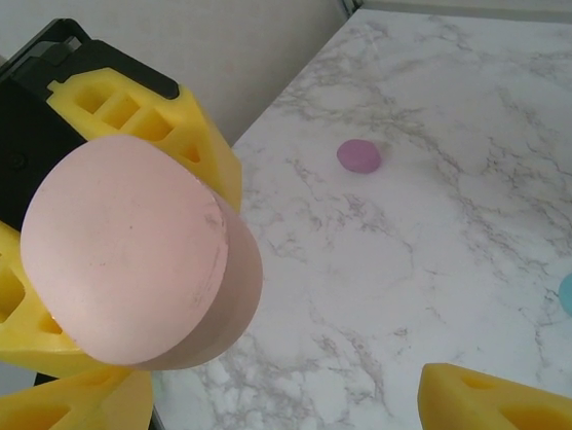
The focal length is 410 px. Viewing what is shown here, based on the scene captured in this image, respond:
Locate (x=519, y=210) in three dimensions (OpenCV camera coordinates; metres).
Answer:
(0.237, -0.005, 0.410)

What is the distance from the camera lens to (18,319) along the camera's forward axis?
9.1 cm

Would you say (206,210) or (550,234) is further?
(550,234)

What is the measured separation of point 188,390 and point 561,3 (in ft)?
2.26

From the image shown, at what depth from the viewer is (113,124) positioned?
4.50 inches

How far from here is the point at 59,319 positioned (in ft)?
0.26

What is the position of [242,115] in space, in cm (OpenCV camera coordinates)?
(-8.5, -19.6, 80.6)

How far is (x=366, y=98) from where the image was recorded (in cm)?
62.6

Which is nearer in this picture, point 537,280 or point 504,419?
point 504,419

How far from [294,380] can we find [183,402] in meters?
0.16

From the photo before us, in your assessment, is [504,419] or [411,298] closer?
[504,419]

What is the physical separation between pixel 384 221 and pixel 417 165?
3.38 inches

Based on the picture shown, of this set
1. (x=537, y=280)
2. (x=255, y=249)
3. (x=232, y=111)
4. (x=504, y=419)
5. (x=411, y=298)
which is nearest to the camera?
(x=504, y=419)

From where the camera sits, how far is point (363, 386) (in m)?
0.40

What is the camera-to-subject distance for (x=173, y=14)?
65.1 cm

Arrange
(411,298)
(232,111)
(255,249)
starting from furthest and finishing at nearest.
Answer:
1. (232,111)
2. (411,298)
3. (255,249)

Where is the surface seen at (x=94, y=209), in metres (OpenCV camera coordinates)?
(-0.040, -0.001, 0.084)

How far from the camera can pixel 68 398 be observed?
7.1 cm

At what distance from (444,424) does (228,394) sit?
1.420 ft

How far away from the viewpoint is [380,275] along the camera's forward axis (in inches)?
17.75

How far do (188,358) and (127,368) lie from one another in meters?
0.01

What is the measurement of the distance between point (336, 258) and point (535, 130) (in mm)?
265

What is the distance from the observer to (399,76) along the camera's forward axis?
61.4cm
